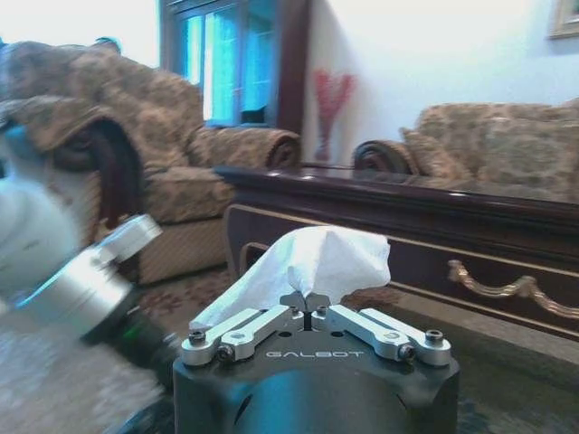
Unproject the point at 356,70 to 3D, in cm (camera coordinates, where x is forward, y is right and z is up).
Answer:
(295.9, 61.3, 123.4)

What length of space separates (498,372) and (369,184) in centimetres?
72.4

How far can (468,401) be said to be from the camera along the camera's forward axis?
0.848 m

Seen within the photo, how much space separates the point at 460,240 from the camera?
62.8 cm

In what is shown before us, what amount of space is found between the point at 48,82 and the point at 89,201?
0.713 m

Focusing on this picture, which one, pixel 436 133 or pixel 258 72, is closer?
pixel 436 133

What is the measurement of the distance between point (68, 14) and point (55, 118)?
8.878 feet

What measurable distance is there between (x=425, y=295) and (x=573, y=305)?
221 mm

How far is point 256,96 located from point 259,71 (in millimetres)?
216

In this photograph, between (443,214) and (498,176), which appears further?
(498,176)

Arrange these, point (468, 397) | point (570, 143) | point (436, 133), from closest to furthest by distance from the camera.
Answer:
1. point (468, 397)
2. point (570, 143)
3. point (436, 133)

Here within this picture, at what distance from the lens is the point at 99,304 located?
322 millimetres

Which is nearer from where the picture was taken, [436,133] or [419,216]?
[419,216]

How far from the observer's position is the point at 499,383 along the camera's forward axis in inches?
36.69

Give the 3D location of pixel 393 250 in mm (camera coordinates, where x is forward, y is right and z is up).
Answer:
(705, 220, -64)

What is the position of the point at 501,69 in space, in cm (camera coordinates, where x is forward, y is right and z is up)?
(232.8, 144.7, 98.9)

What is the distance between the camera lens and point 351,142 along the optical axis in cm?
304.2

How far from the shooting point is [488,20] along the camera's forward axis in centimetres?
235.2

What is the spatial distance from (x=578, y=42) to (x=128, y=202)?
8.629 ft

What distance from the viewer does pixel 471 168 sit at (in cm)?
212.3

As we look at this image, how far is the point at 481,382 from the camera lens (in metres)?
0.931

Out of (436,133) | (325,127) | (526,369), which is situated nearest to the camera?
(526,369)

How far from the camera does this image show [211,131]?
2023 millimetres
